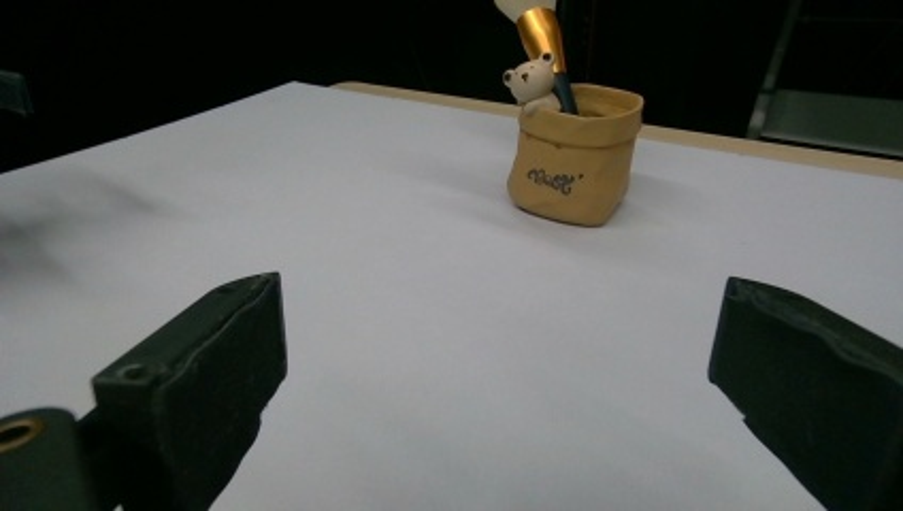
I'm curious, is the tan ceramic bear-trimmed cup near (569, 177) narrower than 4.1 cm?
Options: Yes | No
No

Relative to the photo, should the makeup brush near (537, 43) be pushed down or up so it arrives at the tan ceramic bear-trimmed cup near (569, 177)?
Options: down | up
down

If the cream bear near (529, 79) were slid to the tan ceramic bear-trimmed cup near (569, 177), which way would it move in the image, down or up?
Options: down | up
down

